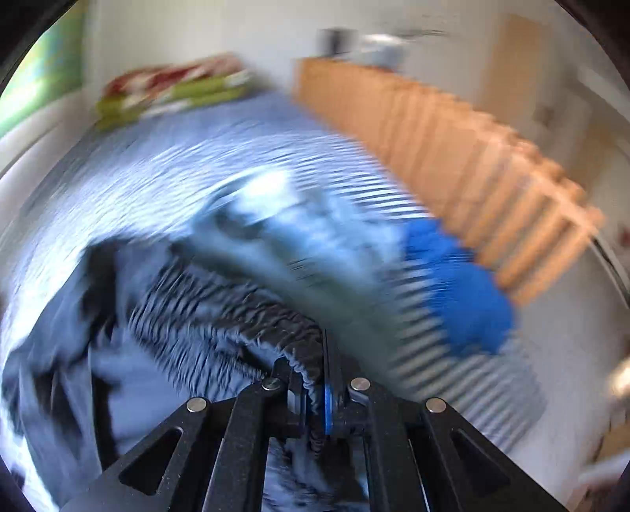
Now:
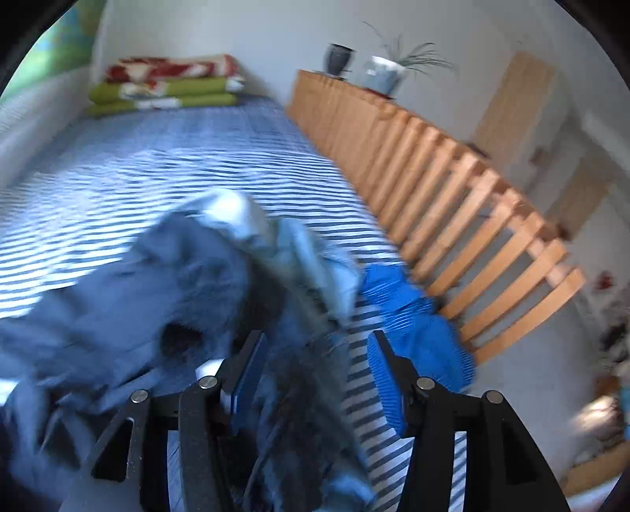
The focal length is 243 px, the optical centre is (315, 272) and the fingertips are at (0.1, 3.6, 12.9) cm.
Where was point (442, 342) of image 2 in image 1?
[485, 287]
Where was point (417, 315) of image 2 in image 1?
[457, 264]
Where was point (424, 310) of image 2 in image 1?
[463, 259]
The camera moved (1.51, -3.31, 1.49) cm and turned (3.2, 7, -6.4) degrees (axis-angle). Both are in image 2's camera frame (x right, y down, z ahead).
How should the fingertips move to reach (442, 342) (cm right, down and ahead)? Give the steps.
Same point in image 1: (485, 287)
Lens distortion: too large to triangulate
Estimated depth ~ 30.1 cm
Right of the camera ~ 18.0 cm
Down from the camera ~ 10.0 cm
Offset = (right, down, depth) - fingertips = (18.0, 10.0, 30.1) - (0.1, 3.6, 12.9) = (17.9, 6.4, 17.2) cm
Between the fingers? no
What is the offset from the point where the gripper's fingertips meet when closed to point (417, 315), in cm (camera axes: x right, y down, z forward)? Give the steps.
Same point in image 1: (457, 264)
Lens distortion: too large to triangulate
Estimated depth ~ 32.5 cm
Right of the camera ~ 14.6 cm
Down from the camera ~ 6.3 cm
Offset = (right, down, depth) - fingertips = (14.6, 6.3, 32.5) - (0.1, 3.6, 12.9) = (14.5, 2.7, 19.6) cm
Between the fingers? no
